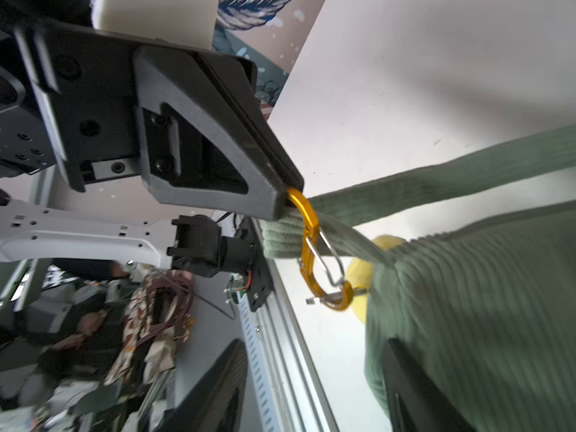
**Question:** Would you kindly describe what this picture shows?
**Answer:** A black robotic gripper is next to a golden-orange metal clip and a ribbed green fabric item with a strap, above a white surface, with another white and black robot arm and a cluttered floor in the background.

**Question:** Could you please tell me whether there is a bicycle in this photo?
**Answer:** No, there is no bicycle in view.

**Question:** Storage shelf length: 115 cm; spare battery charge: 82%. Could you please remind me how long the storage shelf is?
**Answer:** It is 115 cm.

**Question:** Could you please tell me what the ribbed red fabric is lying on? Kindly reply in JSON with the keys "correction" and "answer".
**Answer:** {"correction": "The ribbed fabric is green, not red.", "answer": "a white surface"}

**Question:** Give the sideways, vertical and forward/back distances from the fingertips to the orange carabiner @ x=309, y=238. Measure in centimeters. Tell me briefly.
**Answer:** About 0.2 cm left, 3.7 cm up and 1.8 cm forward.

